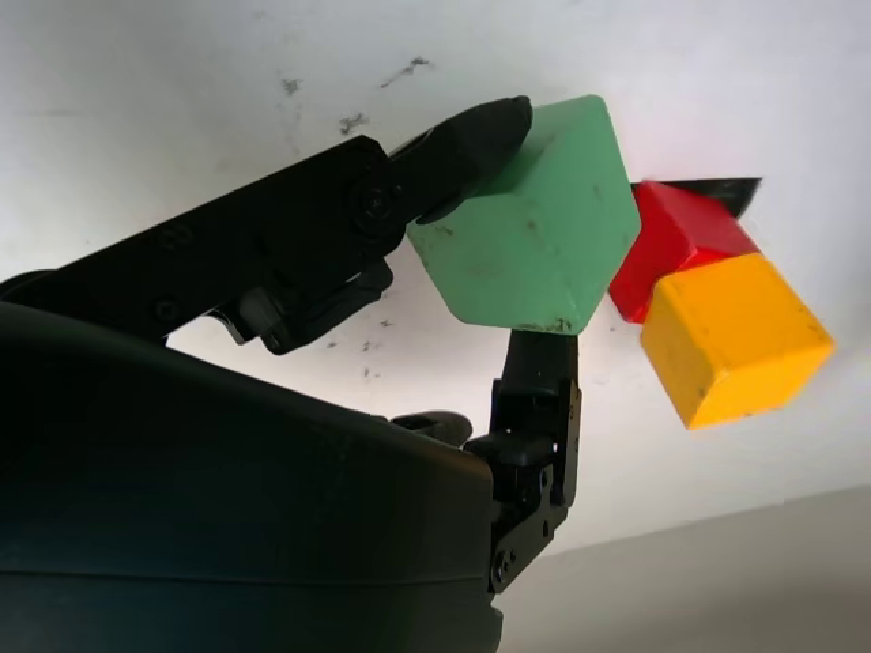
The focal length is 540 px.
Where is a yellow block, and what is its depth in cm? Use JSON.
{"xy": [732, 343], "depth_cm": 19.5}
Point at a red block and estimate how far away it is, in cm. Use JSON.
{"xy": [687, 230], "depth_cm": 21.8}
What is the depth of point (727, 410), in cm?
21.6
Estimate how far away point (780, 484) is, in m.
0.761
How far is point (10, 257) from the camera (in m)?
0.198
